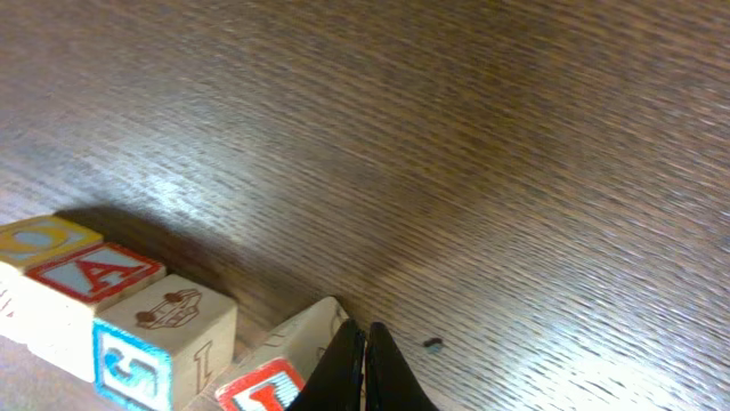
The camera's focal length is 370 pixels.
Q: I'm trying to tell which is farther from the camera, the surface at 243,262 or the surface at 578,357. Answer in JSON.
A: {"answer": "surface at 243,262"}
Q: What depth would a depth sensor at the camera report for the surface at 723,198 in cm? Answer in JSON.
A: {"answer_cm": 7.8}
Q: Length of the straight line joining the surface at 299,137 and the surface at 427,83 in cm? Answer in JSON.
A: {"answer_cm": 3.8}
